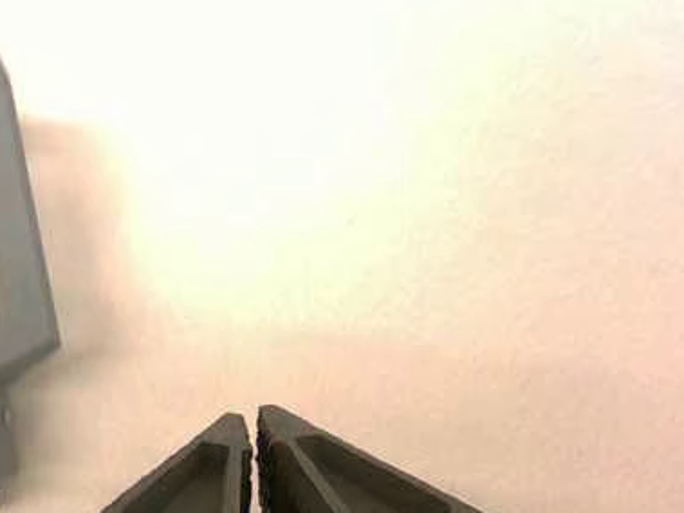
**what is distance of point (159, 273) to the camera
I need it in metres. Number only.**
0.361

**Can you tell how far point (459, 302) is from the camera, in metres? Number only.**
0.383

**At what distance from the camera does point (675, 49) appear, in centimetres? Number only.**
44.1

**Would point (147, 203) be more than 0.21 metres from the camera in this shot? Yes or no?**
Yes

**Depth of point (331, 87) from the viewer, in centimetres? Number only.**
40.2

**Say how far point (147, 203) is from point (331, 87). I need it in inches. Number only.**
4.4

